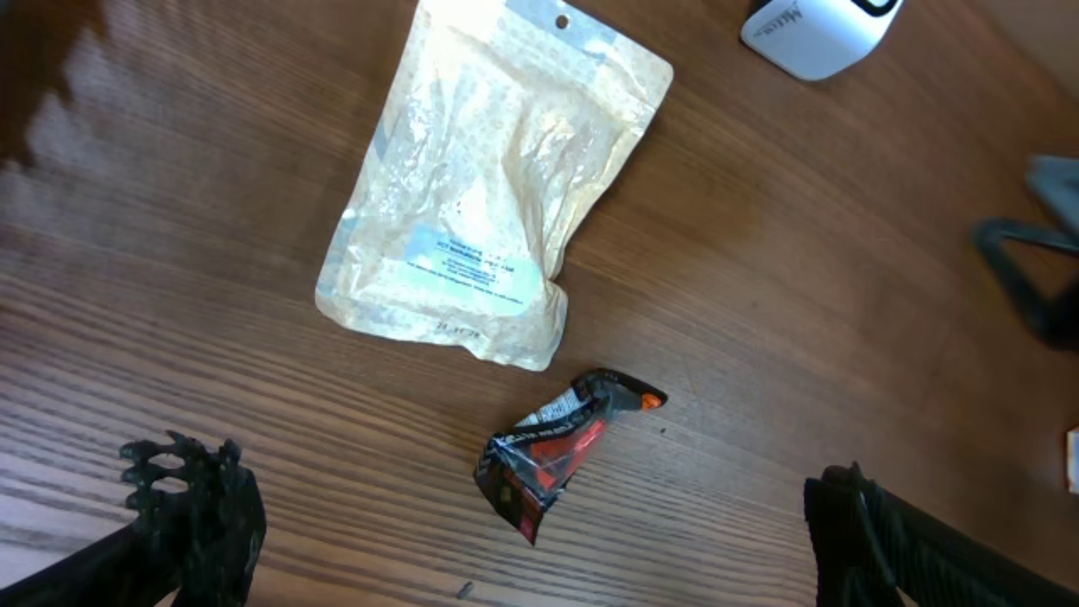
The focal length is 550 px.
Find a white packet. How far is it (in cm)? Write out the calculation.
Position in the image: (526, 91)
Endpoints: (374, 135), (586, 213)
Size in the image = sqrt((586 - 374)**2 + (213 - 135)**2) = 226 px
Physical size ~ 13.4 cm
Distance = focal length * physical size / size in the image = 550 * 13.4 / 226 = 32.6 cm
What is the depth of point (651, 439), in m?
0.402
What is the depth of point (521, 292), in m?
0.321
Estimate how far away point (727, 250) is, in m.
0.420
